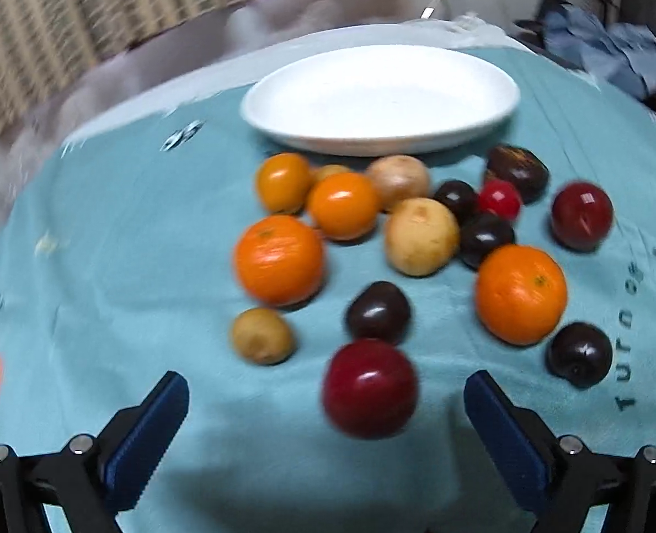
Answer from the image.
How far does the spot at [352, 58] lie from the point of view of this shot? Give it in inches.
14.3

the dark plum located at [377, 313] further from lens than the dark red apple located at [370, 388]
Yes.

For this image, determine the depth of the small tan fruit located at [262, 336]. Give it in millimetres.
146

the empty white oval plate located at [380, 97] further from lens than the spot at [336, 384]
Yes.

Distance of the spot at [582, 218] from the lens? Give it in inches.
5.8

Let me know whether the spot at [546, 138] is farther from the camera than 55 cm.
No.

